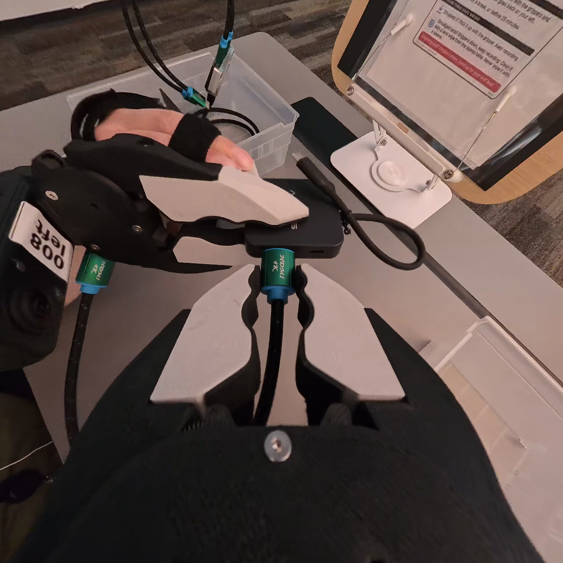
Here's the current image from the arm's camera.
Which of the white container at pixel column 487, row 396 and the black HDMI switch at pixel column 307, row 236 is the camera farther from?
The white container.
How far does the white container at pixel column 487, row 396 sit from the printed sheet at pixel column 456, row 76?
~0.422 m.
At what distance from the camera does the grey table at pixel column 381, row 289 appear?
~0.395 m.
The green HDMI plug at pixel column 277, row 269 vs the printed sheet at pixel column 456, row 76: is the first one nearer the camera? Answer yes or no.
Yes.
